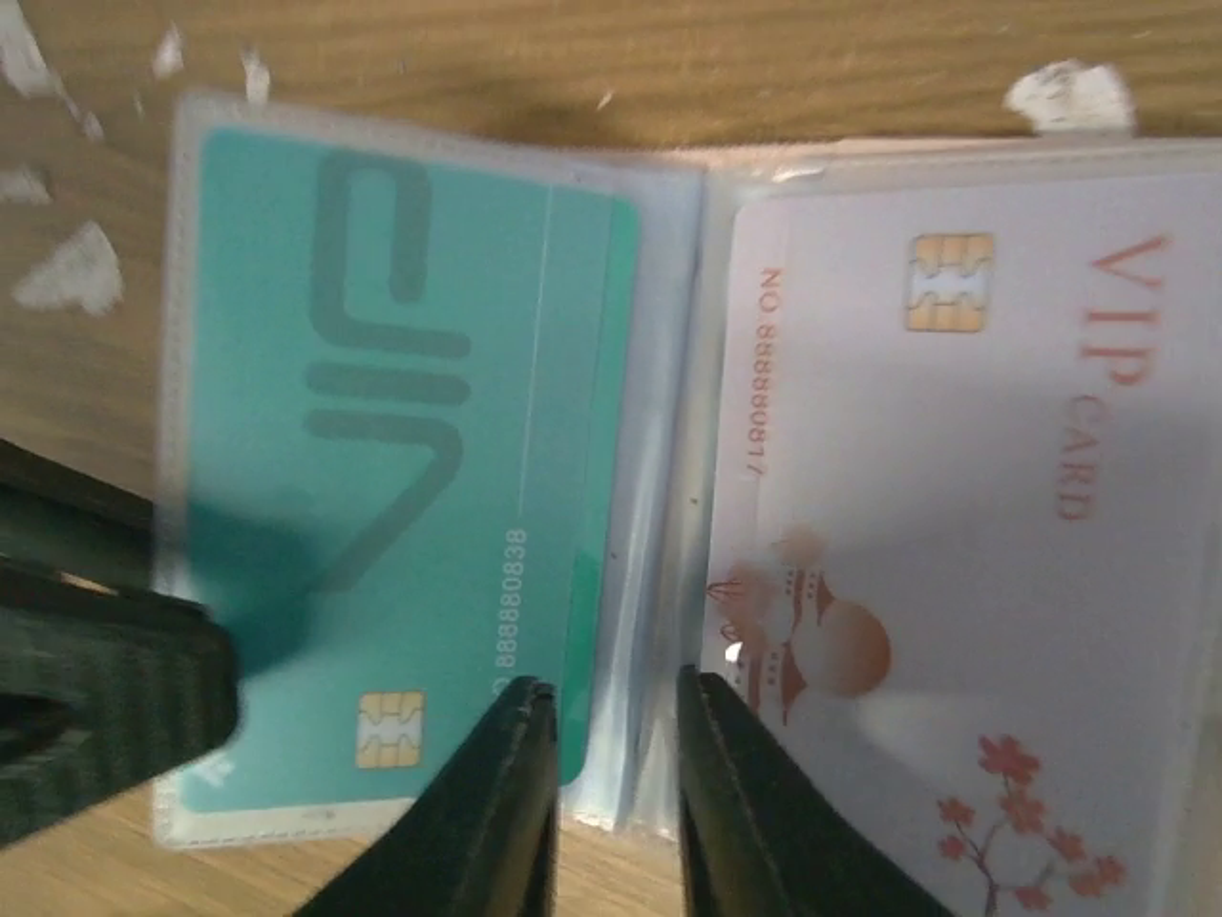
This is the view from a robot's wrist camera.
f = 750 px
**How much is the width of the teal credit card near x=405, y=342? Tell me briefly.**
Looks like 5.4cm.

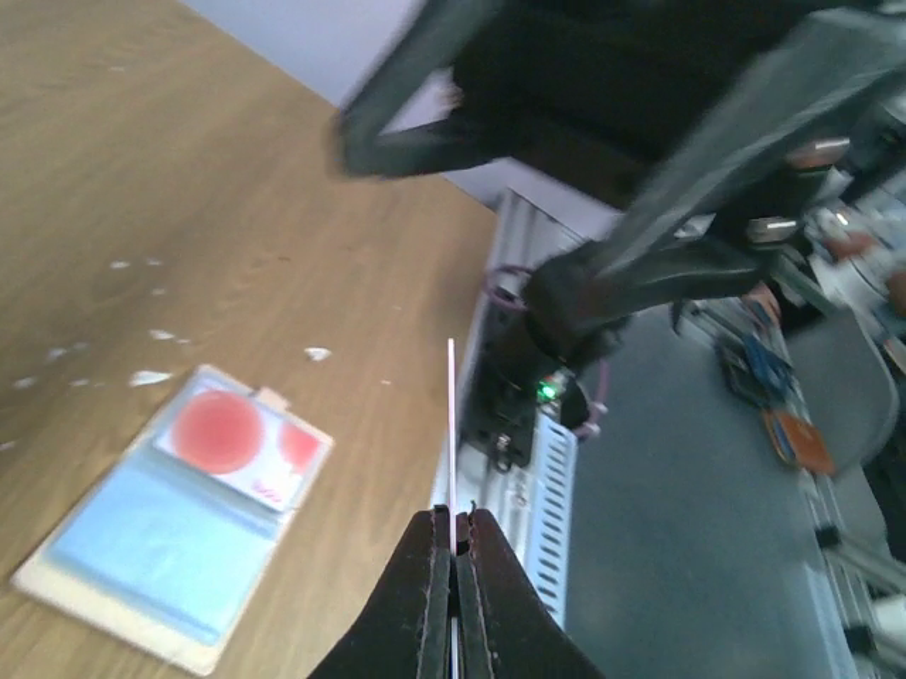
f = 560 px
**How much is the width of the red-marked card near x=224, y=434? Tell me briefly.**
Looks like 5.5cm.

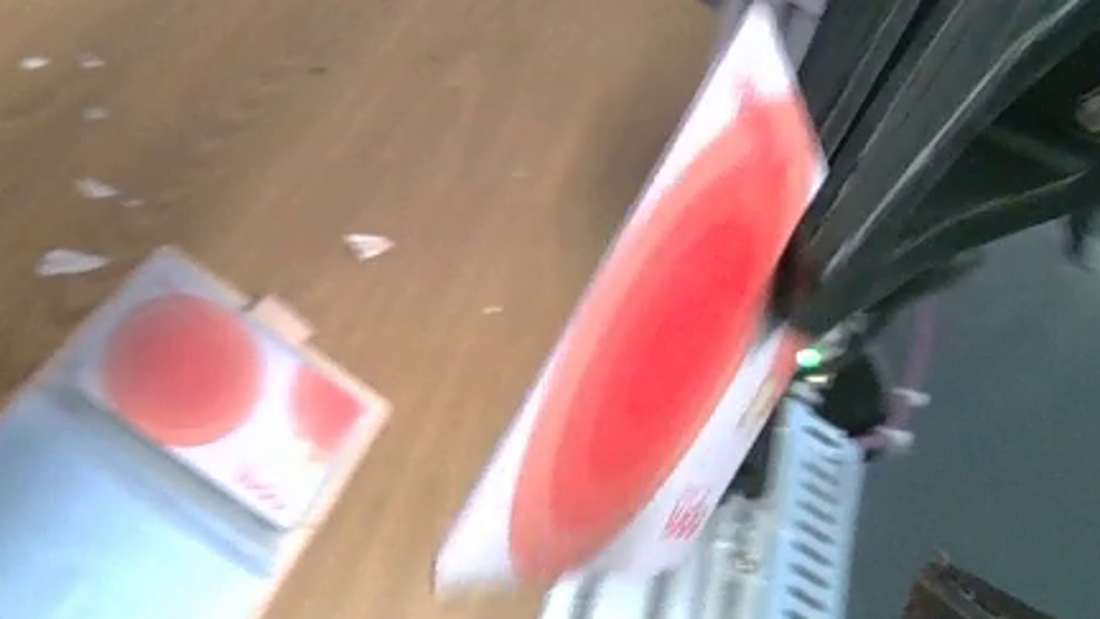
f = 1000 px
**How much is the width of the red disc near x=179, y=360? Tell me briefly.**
Looks like 5.3cm.

